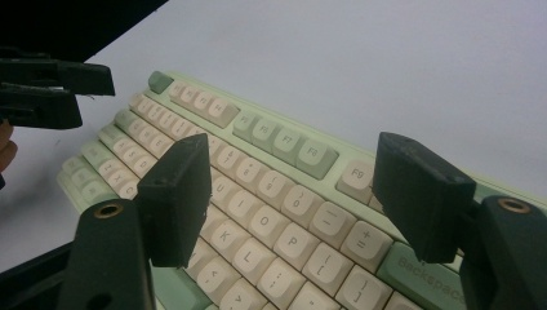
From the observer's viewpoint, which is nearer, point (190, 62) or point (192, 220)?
point (192, 220)

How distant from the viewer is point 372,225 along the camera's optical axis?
0.132m

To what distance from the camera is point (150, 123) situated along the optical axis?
235 millimetres

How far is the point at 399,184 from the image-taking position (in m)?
0.087

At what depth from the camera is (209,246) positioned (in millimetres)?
155

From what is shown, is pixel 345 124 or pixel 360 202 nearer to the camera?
pixel 360 202

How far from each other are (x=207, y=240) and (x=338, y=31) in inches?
9.40

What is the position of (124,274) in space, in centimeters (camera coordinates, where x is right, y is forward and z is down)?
(-2.7, 5.2, 2.2)

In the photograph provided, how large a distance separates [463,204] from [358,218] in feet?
0.228

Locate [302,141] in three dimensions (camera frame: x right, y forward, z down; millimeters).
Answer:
(17, 163, -8)

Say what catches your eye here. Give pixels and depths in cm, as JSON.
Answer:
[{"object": "Backspace key", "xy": [422, 274], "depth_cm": 11.1}]

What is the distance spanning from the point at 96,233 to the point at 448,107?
0.705 feet

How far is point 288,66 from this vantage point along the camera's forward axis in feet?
0.900

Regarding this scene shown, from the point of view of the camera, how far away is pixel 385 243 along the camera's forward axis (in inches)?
4.77

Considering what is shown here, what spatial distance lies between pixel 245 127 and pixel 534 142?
0.568ft

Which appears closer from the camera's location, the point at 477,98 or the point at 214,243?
the point at 214,243

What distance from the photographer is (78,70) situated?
8.47 inches

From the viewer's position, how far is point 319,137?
16.7 centimetres
